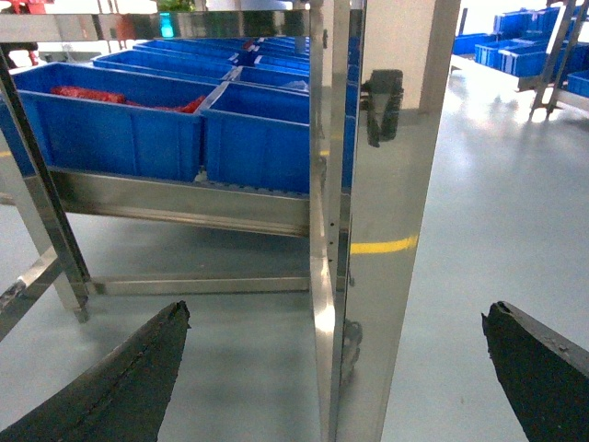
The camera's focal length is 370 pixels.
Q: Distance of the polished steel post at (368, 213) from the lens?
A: 187 millimetres
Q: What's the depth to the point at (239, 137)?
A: 840 millimetres
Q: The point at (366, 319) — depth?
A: 226 millimetres
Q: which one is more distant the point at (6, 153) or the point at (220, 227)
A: The point at (220, 227)
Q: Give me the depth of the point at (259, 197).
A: 854 millimetres
